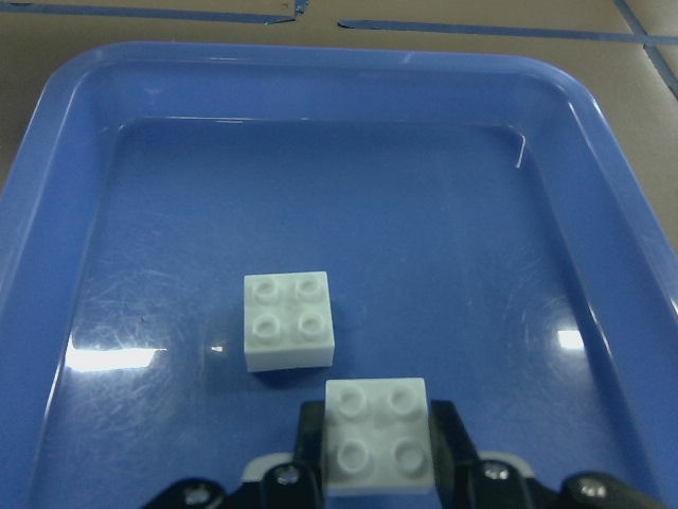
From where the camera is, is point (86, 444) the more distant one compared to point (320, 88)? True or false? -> False.
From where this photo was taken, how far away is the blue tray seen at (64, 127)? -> 0.212 metres.
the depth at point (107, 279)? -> 0.200 metres.
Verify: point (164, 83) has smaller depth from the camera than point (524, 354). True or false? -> False.
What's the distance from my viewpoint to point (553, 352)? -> 0.202 metres.
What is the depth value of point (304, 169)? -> 0.244 metres.
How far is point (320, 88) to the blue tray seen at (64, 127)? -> 0.120 metres.
